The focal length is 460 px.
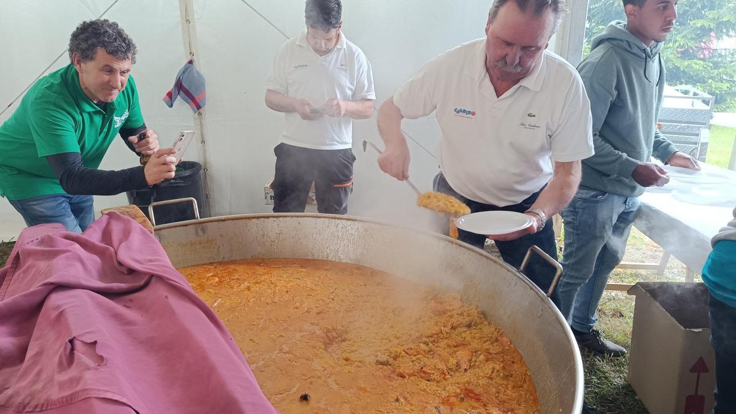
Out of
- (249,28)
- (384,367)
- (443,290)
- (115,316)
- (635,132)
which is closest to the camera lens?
(115,316)

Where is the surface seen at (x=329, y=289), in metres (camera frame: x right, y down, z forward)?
(-0.17, 0.36, 2.03)

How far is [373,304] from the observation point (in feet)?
6.21

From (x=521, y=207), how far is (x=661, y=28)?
117 centimetres

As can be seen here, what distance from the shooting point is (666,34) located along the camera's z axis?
2295 mm

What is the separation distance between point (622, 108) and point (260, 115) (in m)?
3.00

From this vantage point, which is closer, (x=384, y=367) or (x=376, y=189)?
(x=384, y=367)

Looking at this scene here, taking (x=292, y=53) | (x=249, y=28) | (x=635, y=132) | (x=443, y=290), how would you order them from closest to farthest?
(x=443, y=290), (x=635, y=132), (x=292, y=53), (x=249, y=28)

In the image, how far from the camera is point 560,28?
3545 millimetres

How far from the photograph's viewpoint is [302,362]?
1528mm

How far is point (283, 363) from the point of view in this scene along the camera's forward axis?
152 cm

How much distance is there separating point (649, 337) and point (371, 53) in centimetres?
295

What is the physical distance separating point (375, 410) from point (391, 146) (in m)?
1.18

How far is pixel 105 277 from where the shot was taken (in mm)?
1352

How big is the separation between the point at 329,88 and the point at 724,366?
2717 millimetres

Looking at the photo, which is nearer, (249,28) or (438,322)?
(438,322)

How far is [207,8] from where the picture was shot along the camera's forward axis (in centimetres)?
400

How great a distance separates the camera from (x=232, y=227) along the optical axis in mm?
2301

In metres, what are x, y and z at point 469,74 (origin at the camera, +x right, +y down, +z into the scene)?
(0.44, -0.58, 2.01)

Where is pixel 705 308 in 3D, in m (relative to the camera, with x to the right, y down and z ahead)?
(1.70, 0.51, 2.32)

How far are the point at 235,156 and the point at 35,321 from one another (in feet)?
11.3

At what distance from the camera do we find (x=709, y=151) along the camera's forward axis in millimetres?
4285

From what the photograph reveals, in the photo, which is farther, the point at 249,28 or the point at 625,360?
the point at 249,28
